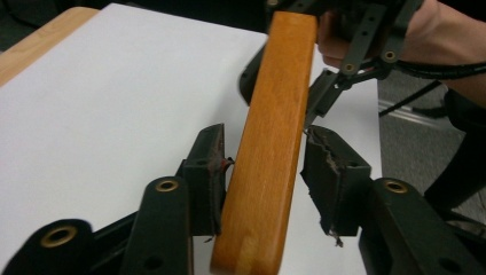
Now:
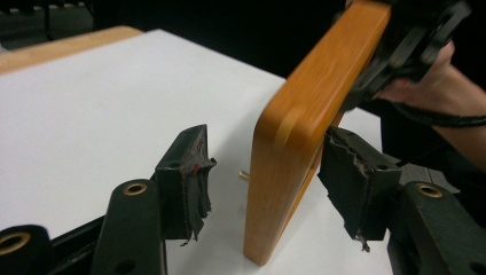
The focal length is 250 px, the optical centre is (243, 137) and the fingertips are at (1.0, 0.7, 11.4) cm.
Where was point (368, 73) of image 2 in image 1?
[316, 95]
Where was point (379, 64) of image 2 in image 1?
[329, 76]
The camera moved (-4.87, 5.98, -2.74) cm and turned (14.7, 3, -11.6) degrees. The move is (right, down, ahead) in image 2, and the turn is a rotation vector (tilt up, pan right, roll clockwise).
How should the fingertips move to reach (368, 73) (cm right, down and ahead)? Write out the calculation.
Same point in image 1: (316, 95)
Lens distortion: small
Without the rotation = (316, 95) rotated by (-14.7, -3, 11.6) degrees = (302, 173)
Disparity in y = 173 - 73 = 100 px
Pixels from centre = 173 - 137 = 36 px
Depth = (focal length × move down - pixels from centre × move ahead) / disparity = (250 × 5.98 - 36 × (-2.74)) / 100 = (1495 - (-98.64)) / 100 = 1593.64 / 100 = 15.9 cm
Right of the camera = (x - centre x) × depth / focal length = (368 - 243) × 15.9 / 250 = 8.0 cm
Down from the camera = (y - centre y) × depth / focal length = (73 - 137) × 15.9 / 250 = -4.1 cm
Offset = (right, down, depth) - fingertips = (8.0, -4.1, 15.9) - (1.0, 0.7, 11.4) = (7.0, -4.8, 4.5) cm
Between the fingers? no
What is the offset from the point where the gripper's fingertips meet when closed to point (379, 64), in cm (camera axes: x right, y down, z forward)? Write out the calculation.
Same point in image 1: (329, 76)
Lens distortion: small
Without the rotation = (329, 76) rotated by (-14.7, -3, 11.6) degrees = (317, 158)
Disparity in y = 158 - 64 = 94 px
Pixels from centre = 158 - 137 = 21 px
Depth = (focal length × move down - pixels from centre × move ahead) / disparity = (250 × 5.98 - 21 × (-2.74)) / 94 = (1495 - (-57.54)) / 94 = 1552.54 / 94 = 16.5 cm
Right of the camera ≈ 9.1 cm
Down from the camera ≈ -4.9 cm
Offset = (right, down, depth) - fingertips = (9.1, -4.9, 16.5) - (1.0, 0.7, 11.4) = (8.1, -5.6, 5.1) cm
Between the fingers? no
